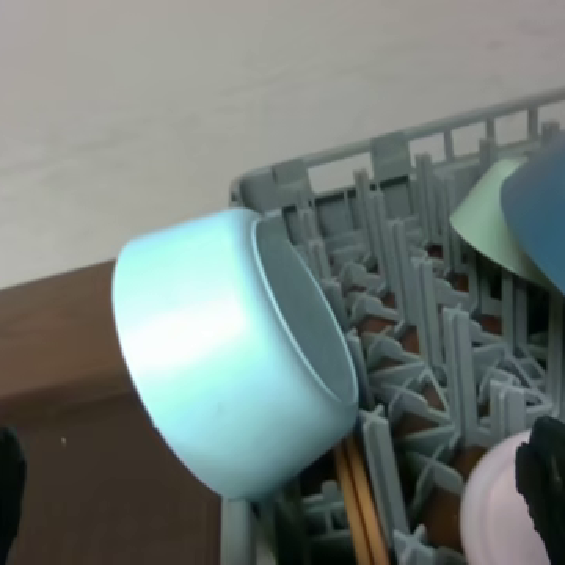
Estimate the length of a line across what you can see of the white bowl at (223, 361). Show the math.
True size ~ 10.1 cm
Edges: (175, 226), (294, 476)
Size in the image = sqrt((294 - 175)**2 + (476 - 226)**2) = 277 px
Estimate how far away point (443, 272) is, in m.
0.41
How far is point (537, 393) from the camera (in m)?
0.28
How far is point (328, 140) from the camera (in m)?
0.58
